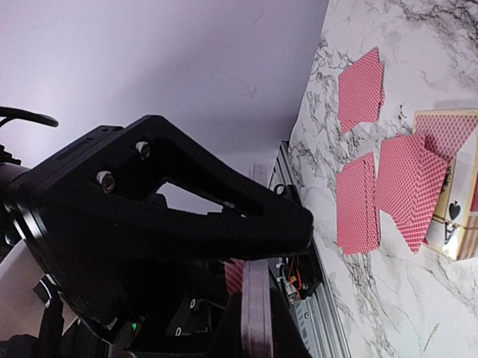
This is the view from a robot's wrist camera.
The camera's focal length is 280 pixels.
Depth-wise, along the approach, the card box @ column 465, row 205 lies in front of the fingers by 42 mm.
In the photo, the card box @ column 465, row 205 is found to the right of the gripper.
